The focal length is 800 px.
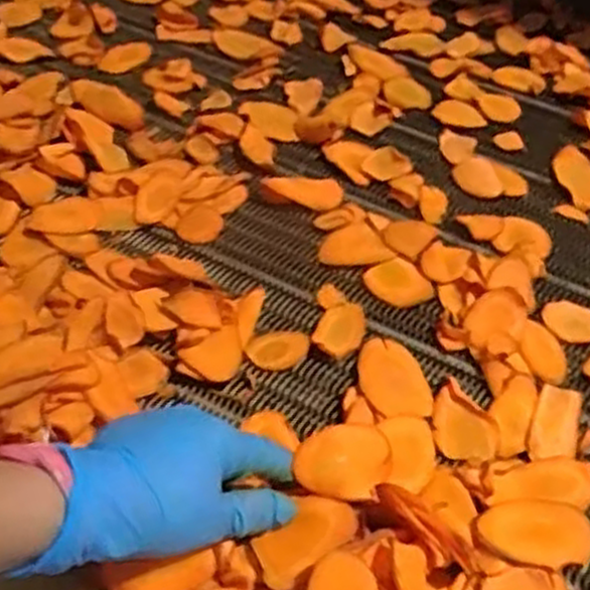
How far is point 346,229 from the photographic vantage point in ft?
2.080

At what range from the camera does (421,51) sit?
0.833 m

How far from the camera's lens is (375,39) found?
85.0cm

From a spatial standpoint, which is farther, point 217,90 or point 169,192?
point 217,90

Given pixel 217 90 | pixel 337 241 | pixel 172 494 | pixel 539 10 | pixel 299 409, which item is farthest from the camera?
pixel 539 10

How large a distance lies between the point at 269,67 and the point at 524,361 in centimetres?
41.2

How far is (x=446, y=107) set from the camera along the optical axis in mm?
755

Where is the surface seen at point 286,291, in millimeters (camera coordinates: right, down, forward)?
(-6, -2, 587)

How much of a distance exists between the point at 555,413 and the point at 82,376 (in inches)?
11.75

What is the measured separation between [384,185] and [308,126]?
99mm

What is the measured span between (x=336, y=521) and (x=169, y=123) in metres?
0.434

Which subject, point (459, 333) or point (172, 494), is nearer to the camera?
point (172, 494)

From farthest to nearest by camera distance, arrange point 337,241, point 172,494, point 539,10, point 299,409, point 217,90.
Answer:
point 539,10 > point 217,90 > point 337,241 > point 299,409 > point 172,494

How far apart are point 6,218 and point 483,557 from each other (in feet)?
1.435

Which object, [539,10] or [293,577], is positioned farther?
[539,10]

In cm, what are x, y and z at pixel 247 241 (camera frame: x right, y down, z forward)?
(-3.7, -4.2, 63.1)

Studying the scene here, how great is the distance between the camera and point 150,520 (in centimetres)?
36.9

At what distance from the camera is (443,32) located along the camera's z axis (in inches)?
33.91

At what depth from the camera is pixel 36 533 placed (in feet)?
1.143

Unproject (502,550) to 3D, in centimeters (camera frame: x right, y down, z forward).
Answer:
(11.6, 14.2, 43.5)

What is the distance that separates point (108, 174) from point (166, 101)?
108mm

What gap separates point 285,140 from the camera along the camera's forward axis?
2.351 ft

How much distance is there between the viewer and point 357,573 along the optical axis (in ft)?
1.292
